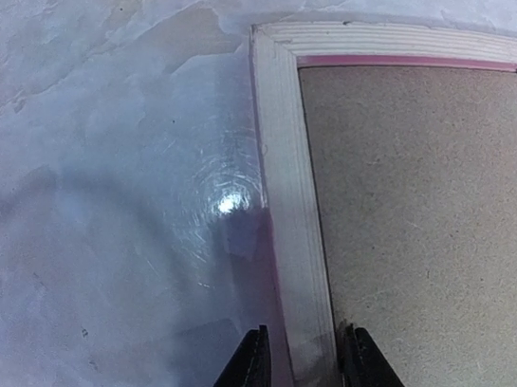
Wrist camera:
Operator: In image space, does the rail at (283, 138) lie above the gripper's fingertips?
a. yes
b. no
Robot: a. yes
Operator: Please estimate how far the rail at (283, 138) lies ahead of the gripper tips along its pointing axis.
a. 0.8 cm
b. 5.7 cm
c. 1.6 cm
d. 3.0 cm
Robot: d. 3.0 cm
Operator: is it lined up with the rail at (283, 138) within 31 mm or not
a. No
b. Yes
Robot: a. No
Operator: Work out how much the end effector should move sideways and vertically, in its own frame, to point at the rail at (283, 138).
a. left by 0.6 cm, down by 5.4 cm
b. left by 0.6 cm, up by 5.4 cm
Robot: b. left by 0.6 cm, up by 5.4 cm
